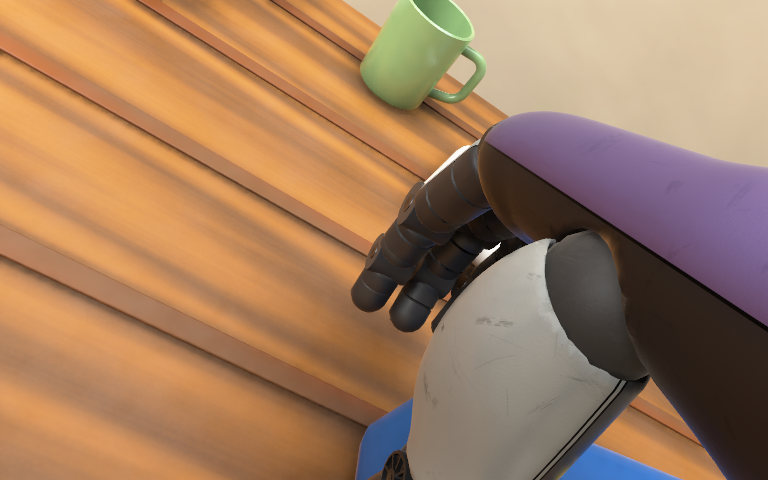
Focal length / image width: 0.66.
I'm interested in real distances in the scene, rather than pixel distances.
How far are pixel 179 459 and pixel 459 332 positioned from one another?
0.196 meters

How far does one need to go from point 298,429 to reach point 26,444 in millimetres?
133

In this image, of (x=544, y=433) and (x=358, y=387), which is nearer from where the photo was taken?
(x=544, y=433)

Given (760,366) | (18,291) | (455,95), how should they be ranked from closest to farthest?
(760,366), (18,291), (455,95)

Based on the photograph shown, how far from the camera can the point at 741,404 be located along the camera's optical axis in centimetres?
8.4

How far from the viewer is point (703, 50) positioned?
85.3 centimetres

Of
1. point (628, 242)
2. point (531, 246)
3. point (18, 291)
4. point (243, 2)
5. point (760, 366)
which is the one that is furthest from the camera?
point (243, 2)

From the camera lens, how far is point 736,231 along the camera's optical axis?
0.309ft

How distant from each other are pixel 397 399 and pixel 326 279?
0.098 m

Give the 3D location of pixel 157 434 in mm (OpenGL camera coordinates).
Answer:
(-115, -99, -262)

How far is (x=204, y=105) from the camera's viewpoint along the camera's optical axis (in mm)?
410

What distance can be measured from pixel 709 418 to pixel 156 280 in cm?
29.1

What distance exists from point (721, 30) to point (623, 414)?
0.693 metres

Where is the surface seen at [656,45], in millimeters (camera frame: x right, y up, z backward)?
(457, 326, -862)

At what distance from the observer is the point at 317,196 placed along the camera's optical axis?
1.376 ft

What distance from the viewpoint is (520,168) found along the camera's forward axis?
0.168 metres

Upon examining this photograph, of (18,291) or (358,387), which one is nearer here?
(18,291)

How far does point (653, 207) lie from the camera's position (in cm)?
11.2

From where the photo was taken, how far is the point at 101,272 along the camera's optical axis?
0.962ft

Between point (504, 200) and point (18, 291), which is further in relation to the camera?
point (18, 291)

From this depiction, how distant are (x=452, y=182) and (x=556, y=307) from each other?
0.406ft

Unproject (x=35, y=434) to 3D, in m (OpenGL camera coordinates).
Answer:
(-0.160, -0.089, -0.236)

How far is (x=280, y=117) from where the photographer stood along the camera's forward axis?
1.479ft
